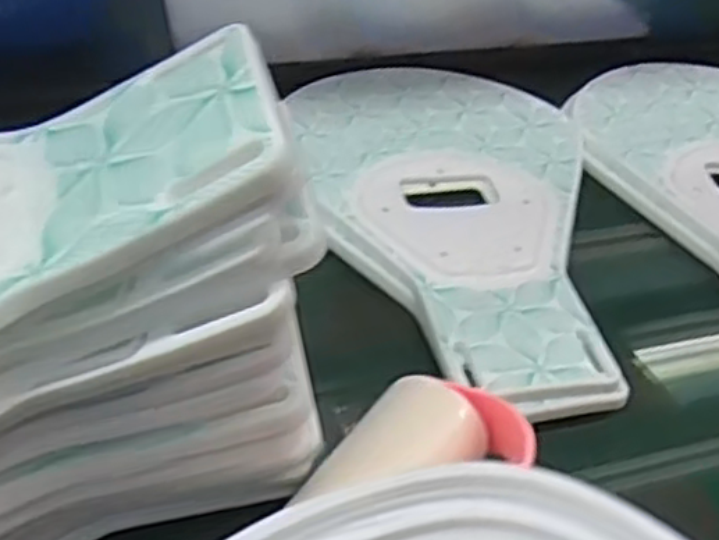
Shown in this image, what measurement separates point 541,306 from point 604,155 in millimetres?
143

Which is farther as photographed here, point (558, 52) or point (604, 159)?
point (558, 52)

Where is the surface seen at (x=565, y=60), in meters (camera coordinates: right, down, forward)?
(0.134, -0.136, 0.587)

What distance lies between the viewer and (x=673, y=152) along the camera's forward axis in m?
0.51

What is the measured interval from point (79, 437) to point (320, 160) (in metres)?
0.25

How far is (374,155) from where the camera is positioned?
1.604 feet

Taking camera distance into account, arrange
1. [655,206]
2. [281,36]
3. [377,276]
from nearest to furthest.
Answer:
[377,276] < [655,206] < [281,36]

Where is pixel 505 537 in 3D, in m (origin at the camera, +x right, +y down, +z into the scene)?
(0.021, 0.039, 0.136)

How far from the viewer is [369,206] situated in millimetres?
453

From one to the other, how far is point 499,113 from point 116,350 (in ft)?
1.13

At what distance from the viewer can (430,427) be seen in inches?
12.55

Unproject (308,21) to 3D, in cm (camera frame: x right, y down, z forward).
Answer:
(-3.4, -16.6, 60.8)

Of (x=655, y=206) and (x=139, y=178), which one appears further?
(x=655, y=206)

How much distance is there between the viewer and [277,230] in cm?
23.6

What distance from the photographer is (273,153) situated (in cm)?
21.7

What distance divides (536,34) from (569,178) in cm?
16.9

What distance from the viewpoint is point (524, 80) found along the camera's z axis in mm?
563

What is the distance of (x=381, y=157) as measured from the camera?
19.18 inches

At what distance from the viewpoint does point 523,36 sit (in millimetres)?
605

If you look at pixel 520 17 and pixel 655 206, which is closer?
pixel 655 206

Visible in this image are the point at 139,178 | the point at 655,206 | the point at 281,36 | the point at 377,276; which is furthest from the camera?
the point at 281,36

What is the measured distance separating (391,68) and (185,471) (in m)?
0.33

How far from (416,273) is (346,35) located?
246mm
